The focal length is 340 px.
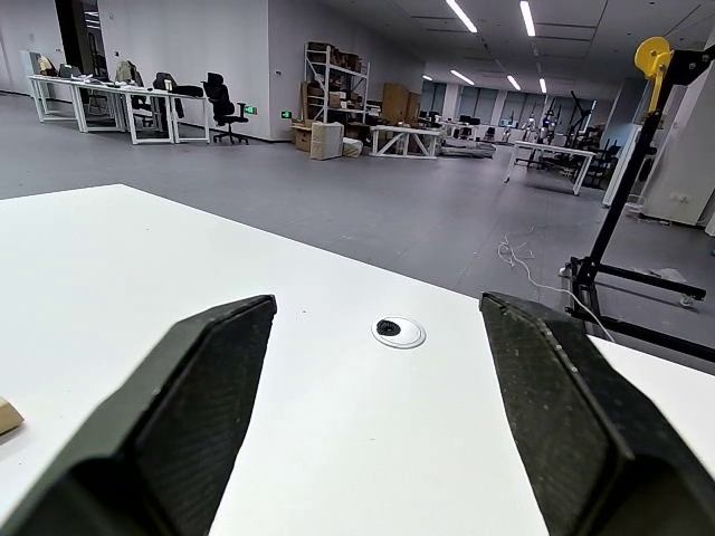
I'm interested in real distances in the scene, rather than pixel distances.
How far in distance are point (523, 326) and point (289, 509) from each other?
0.186m

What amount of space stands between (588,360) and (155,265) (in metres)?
0.479

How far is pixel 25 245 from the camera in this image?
433mm

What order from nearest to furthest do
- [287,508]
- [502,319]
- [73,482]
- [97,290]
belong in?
[73,482] → [502,319] → [287,508] → [97,290]

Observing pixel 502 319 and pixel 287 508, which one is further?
pixel 287 508

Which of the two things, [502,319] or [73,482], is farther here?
[502,319]

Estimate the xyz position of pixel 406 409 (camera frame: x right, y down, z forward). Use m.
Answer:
(0.027, 0.099, 0.266)

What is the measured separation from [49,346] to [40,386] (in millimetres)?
52

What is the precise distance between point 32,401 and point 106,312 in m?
0.115

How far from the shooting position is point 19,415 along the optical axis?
0.220 metres

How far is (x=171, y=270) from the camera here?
1.371ft

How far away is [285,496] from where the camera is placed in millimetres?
199

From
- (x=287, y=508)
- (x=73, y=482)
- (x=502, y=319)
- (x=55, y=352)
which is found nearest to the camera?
(x=73, y=482)

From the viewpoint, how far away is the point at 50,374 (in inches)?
10.13

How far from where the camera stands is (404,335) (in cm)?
35.1

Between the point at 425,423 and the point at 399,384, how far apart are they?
0.137 feet

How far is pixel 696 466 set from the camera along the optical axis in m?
0.047

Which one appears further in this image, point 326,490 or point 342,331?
point 342,331

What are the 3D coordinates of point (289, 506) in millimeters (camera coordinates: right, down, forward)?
(-47, 127, 194)

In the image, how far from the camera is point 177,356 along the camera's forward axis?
0.200 feet

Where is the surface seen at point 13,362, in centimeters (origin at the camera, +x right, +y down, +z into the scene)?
(-28.1, 6.2, 26.3)

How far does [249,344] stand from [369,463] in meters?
0.175

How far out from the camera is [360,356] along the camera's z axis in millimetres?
314
